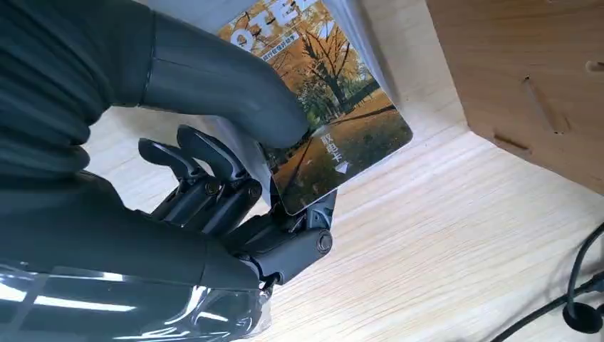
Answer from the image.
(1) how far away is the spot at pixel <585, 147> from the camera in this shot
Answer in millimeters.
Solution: 113 mm, roughly.
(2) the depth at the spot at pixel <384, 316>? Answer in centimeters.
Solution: Roughly 26.4 cm from the viewpoint.
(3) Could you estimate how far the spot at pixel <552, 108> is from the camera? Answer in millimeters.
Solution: Around 117 mm.
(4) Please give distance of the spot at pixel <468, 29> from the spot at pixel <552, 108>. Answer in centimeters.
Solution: roughly 5.0 cm
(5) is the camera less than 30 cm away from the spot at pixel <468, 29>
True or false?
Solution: True.
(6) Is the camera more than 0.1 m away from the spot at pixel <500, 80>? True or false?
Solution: True.
